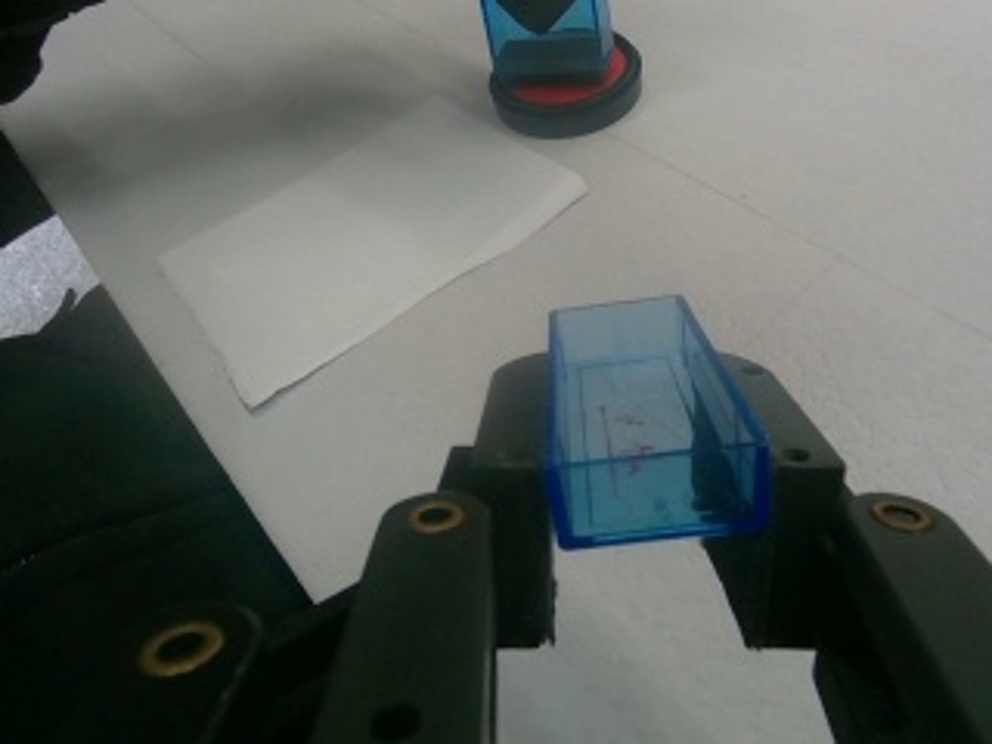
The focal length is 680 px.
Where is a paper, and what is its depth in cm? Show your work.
Location: (317, 265)
Edges: (206, 333), (515, 144)
Apparent size = √((515 - 206)² + (333 - 144)²) = 362 px
Physical size ≈ 14.9 cm
Depth = focal length × physical size / apparent size = 680 × 14.9 / 362 = 28.0 cm
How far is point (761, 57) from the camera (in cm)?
30.8
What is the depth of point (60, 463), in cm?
22.4
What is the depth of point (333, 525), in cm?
20.4
